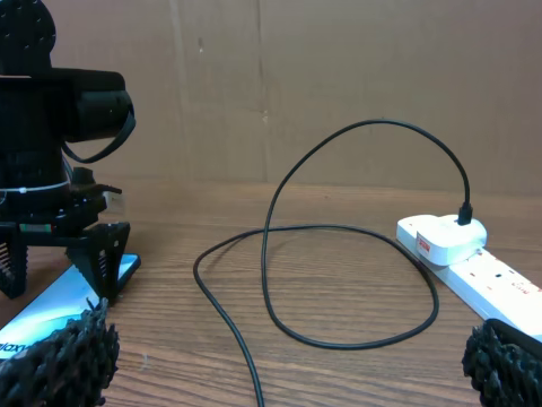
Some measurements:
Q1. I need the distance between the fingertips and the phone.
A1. ~36.5 centimetres

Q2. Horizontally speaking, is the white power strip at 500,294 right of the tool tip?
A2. yes

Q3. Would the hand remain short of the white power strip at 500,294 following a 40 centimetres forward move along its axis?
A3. no

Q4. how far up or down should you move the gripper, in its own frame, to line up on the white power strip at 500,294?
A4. 14.3 centimetres down

